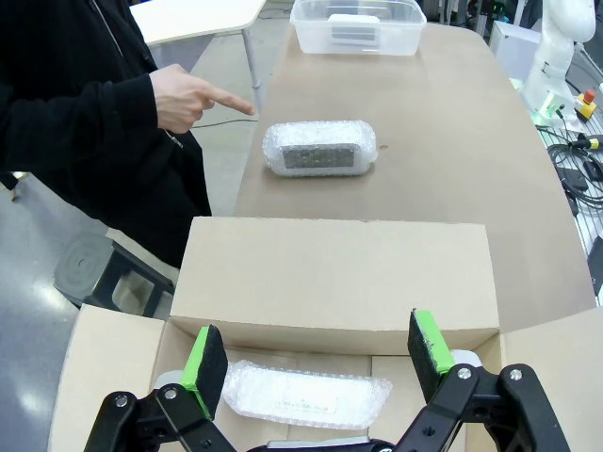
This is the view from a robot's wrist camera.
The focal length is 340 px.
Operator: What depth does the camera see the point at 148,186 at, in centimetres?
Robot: 59.9 centimetres.
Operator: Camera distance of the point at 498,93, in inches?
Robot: 25.8 inches.
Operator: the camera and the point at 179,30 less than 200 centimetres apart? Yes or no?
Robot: Yes.
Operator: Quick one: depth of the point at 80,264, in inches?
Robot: Roughly 43.5 inches.
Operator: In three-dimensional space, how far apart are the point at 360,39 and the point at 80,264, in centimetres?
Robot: Estimated: 120.4 centimetres.
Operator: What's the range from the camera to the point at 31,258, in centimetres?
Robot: Depth: 165.6 centimetres.
